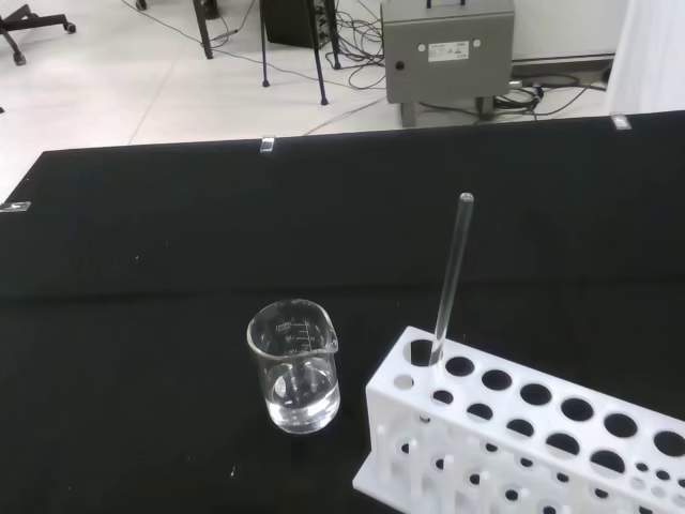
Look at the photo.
camera-to-spot at (x=245, y=496) minus camera-to-spot at (x=578, y=471)?
1: 6.9 inches
2: 4.2 inches
Answer:
2
Which one is more distant from the lens: the spot at (x=330, y=360) or the spot at (x=594, y=65)?
1: the spot at (x=594, y=65)
2: the spot at (x=330, y=360)
Answer:
1
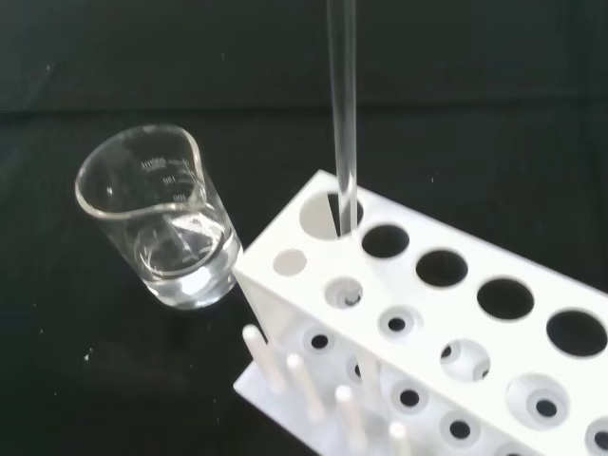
camera-to-spot at (x=311, y=95) minus camera-to-spot at (x=344, y=254)?
1: 8.3 inches
2: 36.4 inches
3: 17.3 inches
Answer:
1
Which one is more distant from the lens: the spot at (x=415, y=245) or the spot at (x=582, y=37)?
1: the spot at (x=415, y=245)
2: the spot at (x=582, y=37)
Answer:
2
